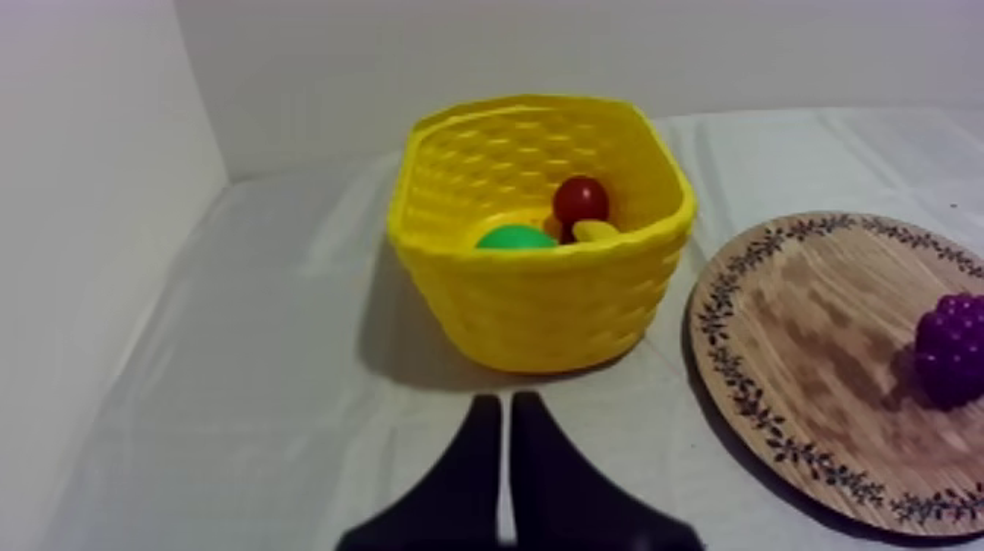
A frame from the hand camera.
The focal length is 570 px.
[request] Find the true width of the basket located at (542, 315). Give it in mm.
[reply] 173 mm
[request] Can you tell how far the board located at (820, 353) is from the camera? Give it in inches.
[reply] 12.8 in
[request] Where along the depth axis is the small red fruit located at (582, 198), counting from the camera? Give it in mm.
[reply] 460 mm
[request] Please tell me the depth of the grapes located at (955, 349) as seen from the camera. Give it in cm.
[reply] 26.0 cm
